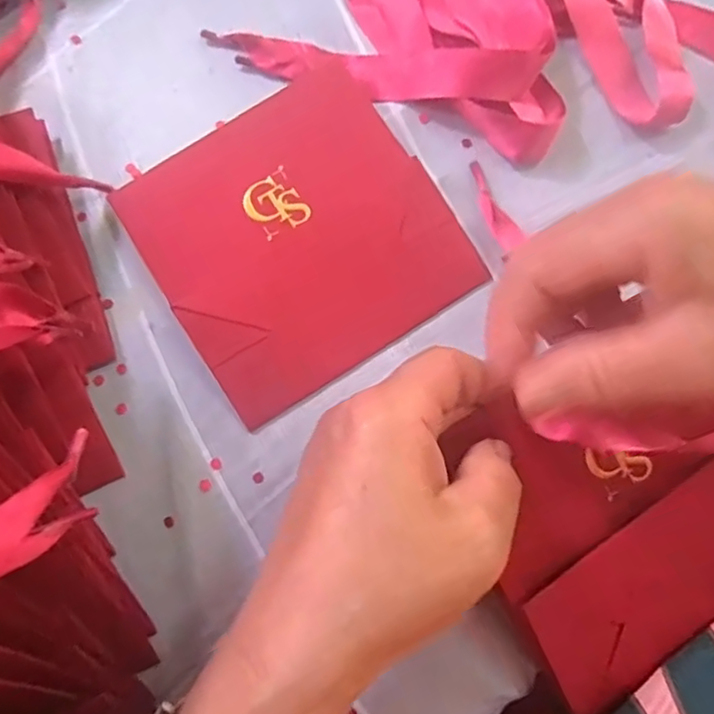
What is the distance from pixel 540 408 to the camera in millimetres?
192

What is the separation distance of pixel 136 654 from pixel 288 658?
4.72 inches

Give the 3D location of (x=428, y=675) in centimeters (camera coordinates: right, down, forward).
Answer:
(3.1, 13.8, 25.6)

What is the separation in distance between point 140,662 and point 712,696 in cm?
22.6

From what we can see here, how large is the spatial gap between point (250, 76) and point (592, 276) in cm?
22.9

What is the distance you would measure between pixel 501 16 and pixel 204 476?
28.6 centimetres

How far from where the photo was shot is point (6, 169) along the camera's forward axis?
0.270 meters

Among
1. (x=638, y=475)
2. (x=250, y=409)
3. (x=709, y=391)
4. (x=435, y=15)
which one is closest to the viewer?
(x=709, y=391)

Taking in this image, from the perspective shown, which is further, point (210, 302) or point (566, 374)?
point (210, 302)

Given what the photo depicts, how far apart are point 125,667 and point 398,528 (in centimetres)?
15.0

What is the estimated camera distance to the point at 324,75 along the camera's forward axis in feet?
1.037

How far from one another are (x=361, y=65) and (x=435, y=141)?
5.8 cm

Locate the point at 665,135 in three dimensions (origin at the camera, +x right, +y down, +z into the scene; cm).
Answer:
(15.8, -11.4, 30.4)

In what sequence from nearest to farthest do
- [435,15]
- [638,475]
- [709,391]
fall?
[709,391] < [638,475] < [435,15]

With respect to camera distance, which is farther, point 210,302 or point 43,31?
point 43,31

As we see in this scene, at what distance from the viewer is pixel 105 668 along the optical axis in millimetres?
228

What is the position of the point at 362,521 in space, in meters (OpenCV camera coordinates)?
(0.002, 0.047, 0.169)

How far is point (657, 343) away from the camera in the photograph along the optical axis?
0.577 ft

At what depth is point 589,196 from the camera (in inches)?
11.96

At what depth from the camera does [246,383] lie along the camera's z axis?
0.911 feet

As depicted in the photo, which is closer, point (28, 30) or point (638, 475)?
point (638, 475)

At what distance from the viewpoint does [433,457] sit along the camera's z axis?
18.6cm

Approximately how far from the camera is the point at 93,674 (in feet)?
0.726
